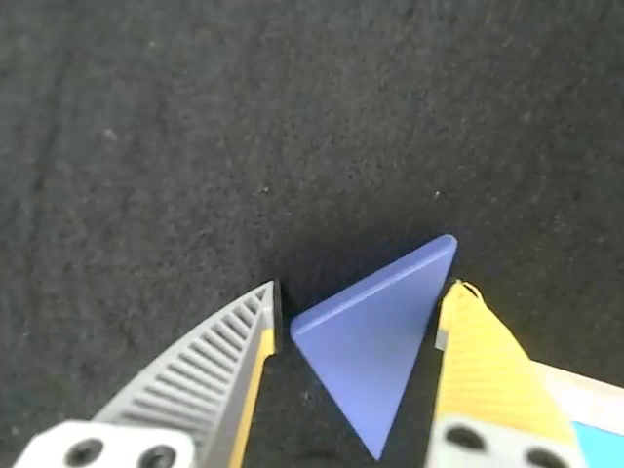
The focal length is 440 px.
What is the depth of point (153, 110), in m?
0.098
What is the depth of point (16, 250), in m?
0.106
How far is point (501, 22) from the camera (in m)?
0.094
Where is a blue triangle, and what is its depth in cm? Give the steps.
Location: (358, 338)
Edges: (310, 309), (418, 348)
Apparent span = √((418 − 310)² + (348 − 309)²) = 115 px
Physical span ≈ 2.9 cm
Depth = focal length × physical span ÷ apparent span = 440 × 2.9 ÷ 115 = 11.1 cm
